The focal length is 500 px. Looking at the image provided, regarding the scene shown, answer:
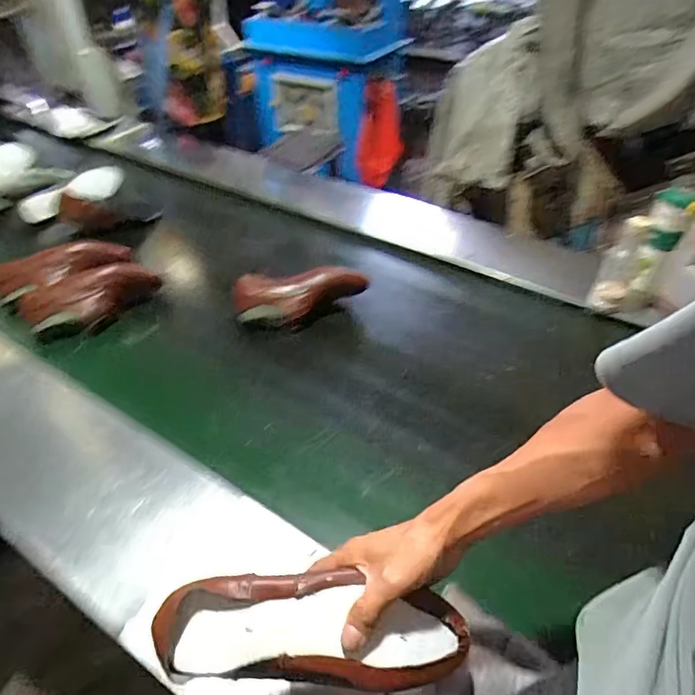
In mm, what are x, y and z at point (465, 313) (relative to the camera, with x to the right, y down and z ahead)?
(269, -78, 1146)

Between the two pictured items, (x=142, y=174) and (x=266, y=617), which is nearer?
(x=266, y=617)

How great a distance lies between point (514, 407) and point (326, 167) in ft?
5.45

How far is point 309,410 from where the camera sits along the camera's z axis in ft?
2.92

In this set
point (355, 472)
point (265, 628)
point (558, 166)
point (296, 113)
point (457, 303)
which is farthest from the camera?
point (296, 113)

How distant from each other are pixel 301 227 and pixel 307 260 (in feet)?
0.29

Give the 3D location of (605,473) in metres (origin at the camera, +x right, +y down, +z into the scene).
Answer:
(0.224, 0.109, 0.436)

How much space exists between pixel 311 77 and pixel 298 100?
0.12 metres

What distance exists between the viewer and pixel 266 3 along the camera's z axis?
86.11 inches

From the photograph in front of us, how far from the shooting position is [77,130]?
1.67 meters

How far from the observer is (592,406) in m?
0.45

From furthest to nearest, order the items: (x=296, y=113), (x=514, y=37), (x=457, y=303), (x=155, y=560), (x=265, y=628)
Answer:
(x=296, y=113)
(x=514, y=37)
(x=457, y=303)
(x=155, y=560)
(x=265, y=628)

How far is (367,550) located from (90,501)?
0.49m

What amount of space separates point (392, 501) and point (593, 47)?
1217mm

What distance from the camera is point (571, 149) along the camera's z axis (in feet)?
4.73

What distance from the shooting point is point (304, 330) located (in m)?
1.09

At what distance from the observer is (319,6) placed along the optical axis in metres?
2.20

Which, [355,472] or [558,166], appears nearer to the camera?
[355,472]

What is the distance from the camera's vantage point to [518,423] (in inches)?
34.90

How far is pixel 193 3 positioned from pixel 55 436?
172.7cm

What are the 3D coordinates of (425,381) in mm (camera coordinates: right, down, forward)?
(157, 67, 1002)

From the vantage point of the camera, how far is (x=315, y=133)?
2.41 metres

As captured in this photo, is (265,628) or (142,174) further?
(142,174)
